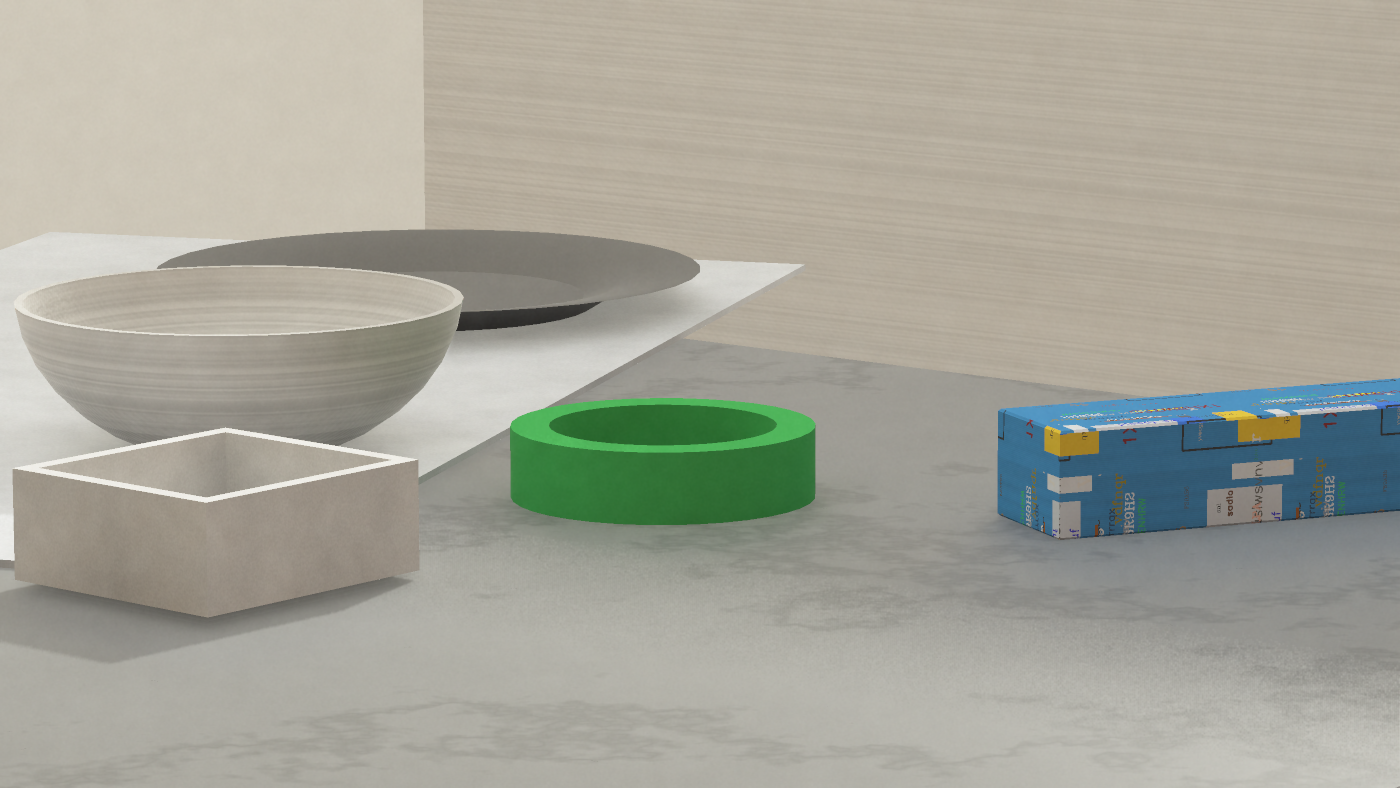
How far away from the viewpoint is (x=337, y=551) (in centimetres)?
178.6

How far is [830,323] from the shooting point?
2566 mm

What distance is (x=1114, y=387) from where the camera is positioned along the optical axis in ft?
8.13

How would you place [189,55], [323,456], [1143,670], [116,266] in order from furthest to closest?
[189,55]
[116,266]
[323,456]
[1143,670]

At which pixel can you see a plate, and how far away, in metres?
(479, 267), 2.389 metres

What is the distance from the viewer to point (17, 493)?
1795 millimetres

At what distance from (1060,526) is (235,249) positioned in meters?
0.60

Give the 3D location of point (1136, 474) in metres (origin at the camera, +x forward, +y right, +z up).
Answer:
(1.879, 0.140, -0.026)

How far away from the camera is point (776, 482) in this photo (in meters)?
1.91

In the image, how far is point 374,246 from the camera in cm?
240.6

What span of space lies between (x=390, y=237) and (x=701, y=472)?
0.55 metres

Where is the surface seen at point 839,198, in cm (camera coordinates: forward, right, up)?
(255.4, 6.1, 8.5)

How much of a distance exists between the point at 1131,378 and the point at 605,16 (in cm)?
31.5

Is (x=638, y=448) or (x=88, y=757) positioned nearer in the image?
(x=88, y=757)

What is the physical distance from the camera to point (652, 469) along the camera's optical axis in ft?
6.22

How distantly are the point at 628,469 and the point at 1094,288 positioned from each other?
616 mm

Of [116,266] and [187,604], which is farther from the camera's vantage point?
[116,266]

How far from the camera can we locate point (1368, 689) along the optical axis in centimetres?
166.2
